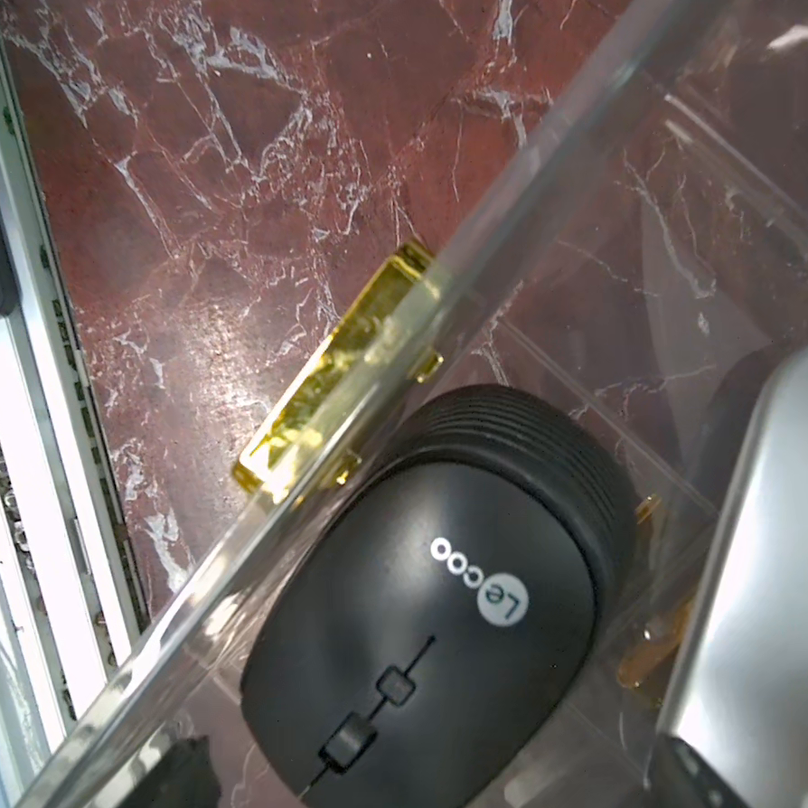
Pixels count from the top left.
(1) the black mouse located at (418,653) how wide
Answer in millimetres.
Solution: Somewhere near 55 mm.
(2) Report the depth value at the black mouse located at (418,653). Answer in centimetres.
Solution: Roughly 11.7 cm from the viewpoint.
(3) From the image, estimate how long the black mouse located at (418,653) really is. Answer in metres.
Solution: It's about 0.097 m long.
